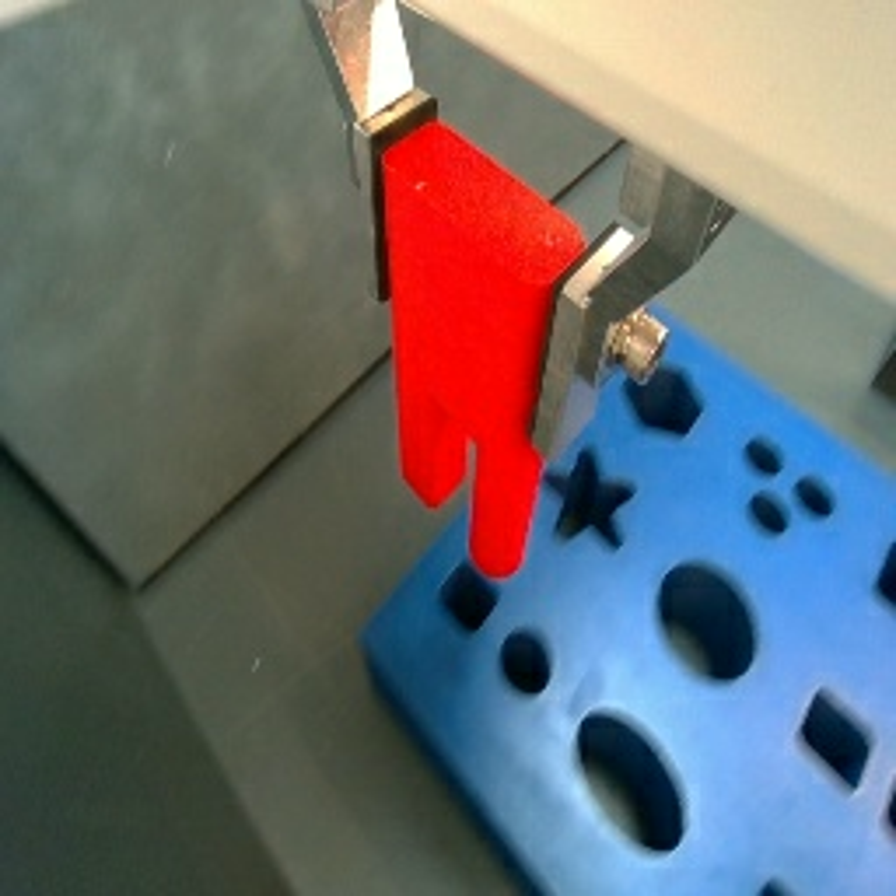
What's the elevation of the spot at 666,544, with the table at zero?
It's 5 centimetres up.
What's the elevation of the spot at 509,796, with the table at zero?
Its height is 5 centimetres.
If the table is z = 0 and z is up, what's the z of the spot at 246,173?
Its height is 10 centimetres.
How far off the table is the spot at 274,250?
It's 7 centimetres up.
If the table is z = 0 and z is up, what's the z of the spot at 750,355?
Its height is 0 centimetres.
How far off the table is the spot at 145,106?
It's 13 centimetres up.
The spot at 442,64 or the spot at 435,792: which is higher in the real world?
It's the spot at 442,64.
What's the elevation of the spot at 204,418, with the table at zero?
Its height is 4 centimetres.
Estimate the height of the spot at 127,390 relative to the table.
It's 6 centimetres up.
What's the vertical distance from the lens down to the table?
The camera is at 28 centimetres.
